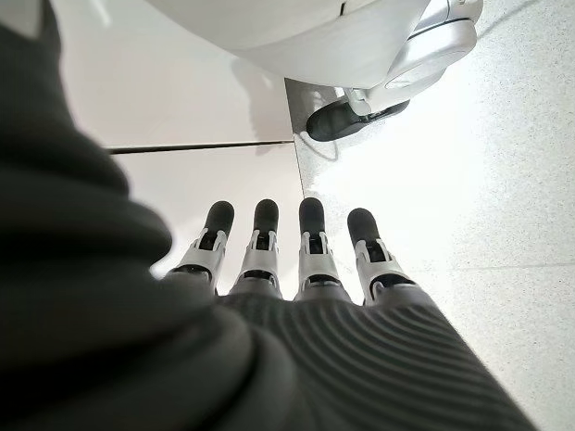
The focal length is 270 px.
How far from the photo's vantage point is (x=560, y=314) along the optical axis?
0.543 metres

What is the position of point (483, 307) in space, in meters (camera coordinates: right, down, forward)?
(0.389, 0.182, 0.580)

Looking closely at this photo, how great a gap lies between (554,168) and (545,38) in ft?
0.680

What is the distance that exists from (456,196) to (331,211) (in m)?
0.232

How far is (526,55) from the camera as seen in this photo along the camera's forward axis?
467mm

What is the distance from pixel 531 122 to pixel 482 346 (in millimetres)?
437

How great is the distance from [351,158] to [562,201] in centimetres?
36.1

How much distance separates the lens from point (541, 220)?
51.9 cm

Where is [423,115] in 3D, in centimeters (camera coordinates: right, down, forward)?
(24.7, -18.3, 52.8)

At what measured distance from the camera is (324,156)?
1.935 feet

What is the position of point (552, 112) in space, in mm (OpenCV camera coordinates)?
(430, -168, 477)

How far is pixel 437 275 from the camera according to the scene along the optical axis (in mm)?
591

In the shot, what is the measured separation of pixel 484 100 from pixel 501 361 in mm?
514

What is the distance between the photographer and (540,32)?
453mm

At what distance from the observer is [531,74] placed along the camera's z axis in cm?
47.1

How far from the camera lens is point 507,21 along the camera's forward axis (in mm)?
462

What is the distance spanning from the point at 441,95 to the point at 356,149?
0.164 m

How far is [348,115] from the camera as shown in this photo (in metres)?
0.519
